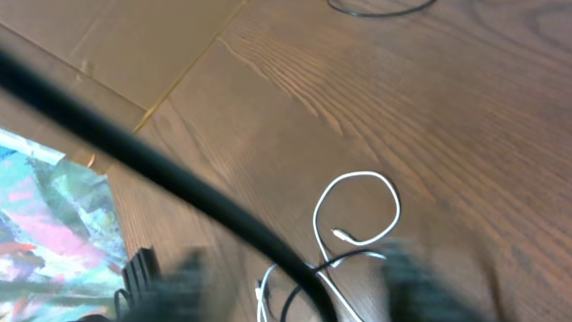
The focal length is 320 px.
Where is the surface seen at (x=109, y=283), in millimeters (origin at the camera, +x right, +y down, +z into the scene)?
(-600, 416, 1078)

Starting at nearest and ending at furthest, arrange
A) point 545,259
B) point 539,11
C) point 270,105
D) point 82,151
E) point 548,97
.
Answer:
1. point 545,259
2. point 548,97
3. point 539,11
4. point 270,105
5. point 82,151

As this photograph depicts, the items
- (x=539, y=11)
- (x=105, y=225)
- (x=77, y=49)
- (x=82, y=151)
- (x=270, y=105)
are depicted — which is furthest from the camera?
(x=105, y=225)

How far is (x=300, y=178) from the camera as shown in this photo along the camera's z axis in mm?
472

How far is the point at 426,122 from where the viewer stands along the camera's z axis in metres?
0.40

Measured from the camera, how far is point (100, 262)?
1018mm

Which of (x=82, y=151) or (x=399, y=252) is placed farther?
(x=82, y=151)

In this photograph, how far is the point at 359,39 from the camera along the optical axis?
0.52m

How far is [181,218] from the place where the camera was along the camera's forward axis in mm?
588

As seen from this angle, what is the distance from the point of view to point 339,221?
0.41 meters

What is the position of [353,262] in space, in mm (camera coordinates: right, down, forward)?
(80, 120, 377)

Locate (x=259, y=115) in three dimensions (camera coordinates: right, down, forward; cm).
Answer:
(-4.8, -8.3, 58.4)

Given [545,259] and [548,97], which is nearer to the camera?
[545,259]

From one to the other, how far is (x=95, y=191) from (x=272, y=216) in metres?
0.65

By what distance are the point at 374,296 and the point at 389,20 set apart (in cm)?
40.9

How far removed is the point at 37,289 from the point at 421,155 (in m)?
1.13

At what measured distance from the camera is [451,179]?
355mm

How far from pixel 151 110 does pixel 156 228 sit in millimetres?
355

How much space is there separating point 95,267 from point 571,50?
1.23 m

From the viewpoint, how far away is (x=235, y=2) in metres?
0.80

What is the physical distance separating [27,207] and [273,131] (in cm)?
70.9

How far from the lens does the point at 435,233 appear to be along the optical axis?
341mm
